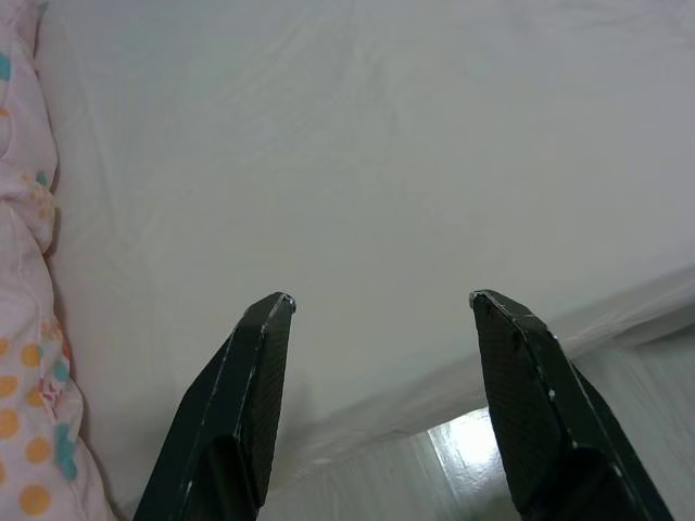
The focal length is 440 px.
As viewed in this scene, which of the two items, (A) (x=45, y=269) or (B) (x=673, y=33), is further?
(B) (x=673, y=33)

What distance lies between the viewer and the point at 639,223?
0.322 metres

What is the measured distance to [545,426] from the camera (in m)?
0.072

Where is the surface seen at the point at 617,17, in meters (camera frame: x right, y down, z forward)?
(0.260, -0.230, 0.422)

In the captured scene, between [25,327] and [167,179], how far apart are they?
0.535ft

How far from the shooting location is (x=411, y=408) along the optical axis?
0.314 m

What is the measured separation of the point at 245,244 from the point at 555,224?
0.238 meters

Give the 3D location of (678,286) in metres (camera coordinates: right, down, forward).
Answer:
(0.238, 0.022, 0.313)

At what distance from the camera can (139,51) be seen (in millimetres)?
472

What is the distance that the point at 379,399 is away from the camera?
0.305 m

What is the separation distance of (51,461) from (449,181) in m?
0.324

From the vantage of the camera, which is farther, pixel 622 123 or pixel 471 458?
pixel 471 458

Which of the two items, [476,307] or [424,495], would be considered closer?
[476,307]

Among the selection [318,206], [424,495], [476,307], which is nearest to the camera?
[476,307]

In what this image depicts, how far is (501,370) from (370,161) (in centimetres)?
29.3

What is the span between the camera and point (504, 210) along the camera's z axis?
0.335 m

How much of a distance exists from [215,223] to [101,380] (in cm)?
14.5

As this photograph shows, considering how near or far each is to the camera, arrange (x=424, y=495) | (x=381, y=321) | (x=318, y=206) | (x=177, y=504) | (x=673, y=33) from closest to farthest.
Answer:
(x=177, y=504)
(x=381, y=321)
(x=318, y=206)
(x=673, y=33)
(x=424, y=495)

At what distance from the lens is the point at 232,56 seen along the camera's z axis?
0.449 metres

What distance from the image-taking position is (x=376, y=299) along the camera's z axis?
1.037 ft

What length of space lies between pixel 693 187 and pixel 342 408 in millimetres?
312

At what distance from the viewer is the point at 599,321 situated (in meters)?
0.311

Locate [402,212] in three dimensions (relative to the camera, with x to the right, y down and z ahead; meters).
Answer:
(0.041, -0.034, 0.343)
